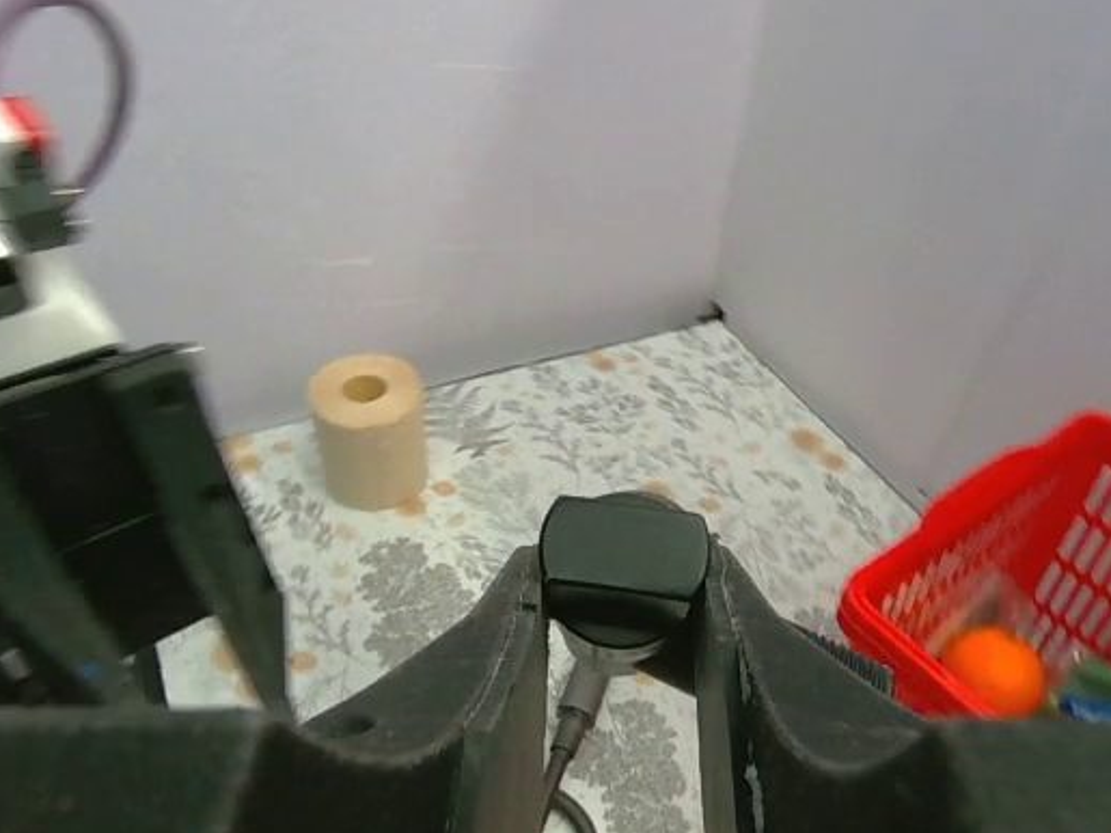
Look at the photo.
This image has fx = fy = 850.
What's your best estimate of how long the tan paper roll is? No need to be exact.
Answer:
146 mm
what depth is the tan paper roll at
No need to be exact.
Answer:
737 mm
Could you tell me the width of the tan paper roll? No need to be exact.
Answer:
94 mm
